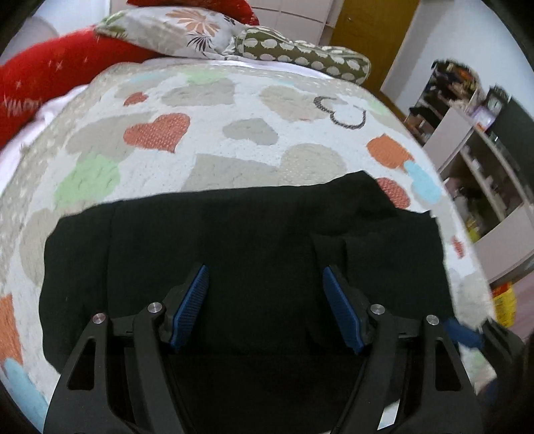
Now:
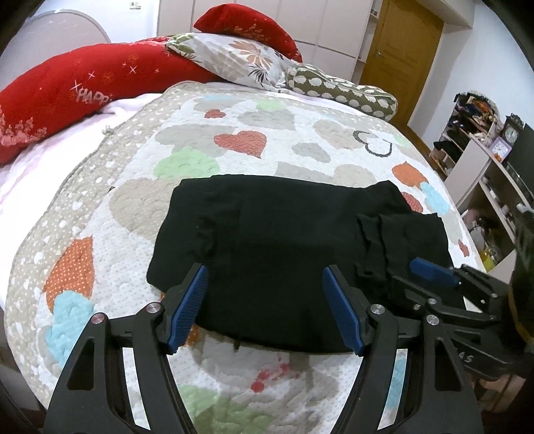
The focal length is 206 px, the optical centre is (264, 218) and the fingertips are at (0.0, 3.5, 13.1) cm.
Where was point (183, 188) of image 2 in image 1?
[52, 235]
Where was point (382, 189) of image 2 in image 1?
[354, 188]
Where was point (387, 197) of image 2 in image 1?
[362, 200]
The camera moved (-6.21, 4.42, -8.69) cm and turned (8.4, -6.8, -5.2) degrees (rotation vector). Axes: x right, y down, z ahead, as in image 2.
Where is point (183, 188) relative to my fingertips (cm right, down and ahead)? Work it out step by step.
Match in image 1: (52, 235)
Lens distortion: too large to triangulate
Depth: about 19.2 cm
Right of the camera: about -8.1 cm
Down from the camera: about -3.0 cm
From the fingertips = (right, down, depth) - fingertips = (-8.1, -3.0, 19.2) - (0.0, 3.5, 13.1) = (-8.1, -6.5, 6.1) cm
Between the fingers? no
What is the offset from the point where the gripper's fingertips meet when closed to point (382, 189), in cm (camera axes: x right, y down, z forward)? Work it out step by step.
Match in image 1: (354, 188)
Lens distortion: too large to triangulate
Depth: about 25.2 cm
Right of the camera: about 16.5 cm
Down from the camera: about -4.1 cm
From the fingertips = (right, down, depth) - fingertips = (16.5, -4.1, 25.2) - (0.0, 3.5, 13.1) = (16.5, -7.6, 12.1) cm
Between the fingers? no
